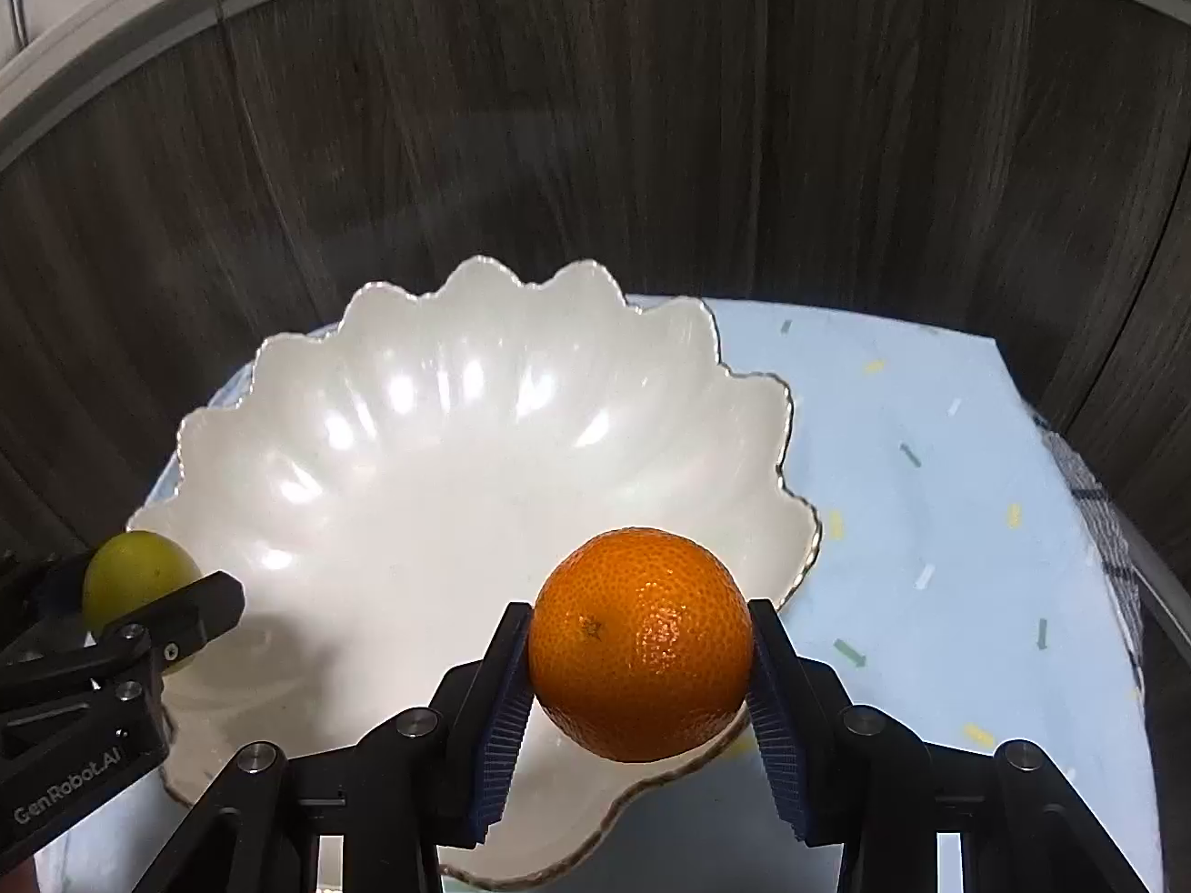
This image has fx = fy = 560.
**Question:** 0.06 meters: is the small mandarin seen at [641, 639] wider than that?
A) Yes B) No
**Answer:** B

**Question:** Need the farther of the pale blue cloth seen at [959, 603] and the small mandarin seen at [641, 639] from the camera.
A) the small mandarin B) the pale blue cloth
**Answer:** B

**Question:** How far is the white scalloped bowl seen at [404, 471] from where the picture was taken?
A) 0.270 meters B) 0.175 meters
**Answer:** A

